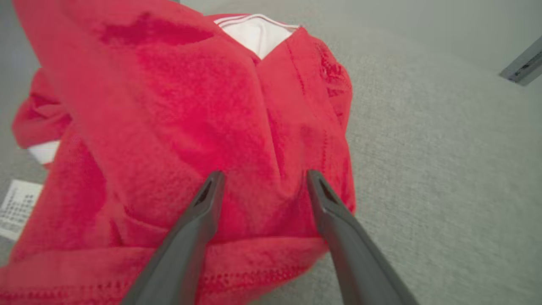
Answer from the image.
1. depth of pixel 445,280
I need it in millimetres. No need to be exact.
104 mm
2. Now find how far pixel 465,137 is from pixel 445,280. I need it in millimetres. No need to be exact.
123 mm
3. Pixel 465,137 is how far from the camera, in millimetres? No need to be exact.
165 mm
